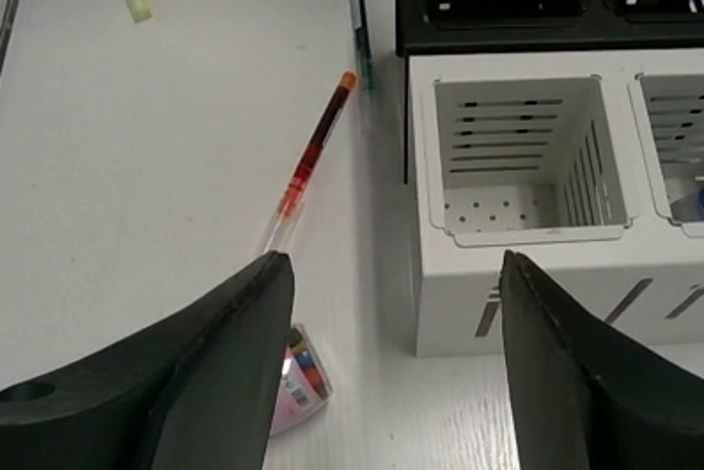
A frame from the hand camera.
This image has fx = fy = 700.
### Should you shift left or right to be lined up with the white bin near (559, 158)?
right

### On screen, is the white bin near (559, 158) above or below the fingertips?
above

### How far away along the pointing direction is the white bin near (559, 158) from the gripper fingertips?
6.9 in

